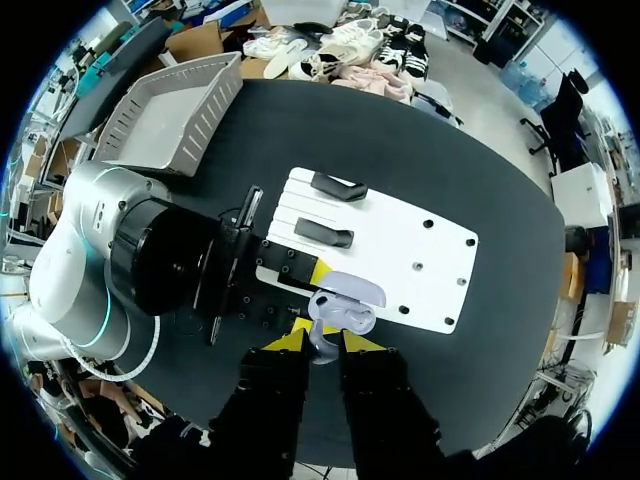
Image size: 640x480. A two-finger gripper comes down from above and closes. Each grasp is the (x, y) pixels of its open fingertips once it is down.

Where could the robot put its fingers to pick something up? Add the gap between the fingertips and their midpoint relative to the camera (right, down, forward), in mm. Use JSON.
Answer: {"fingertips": [[332, 206], [342, 177]], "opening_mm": 42, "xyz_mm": [17, -76, 262]}

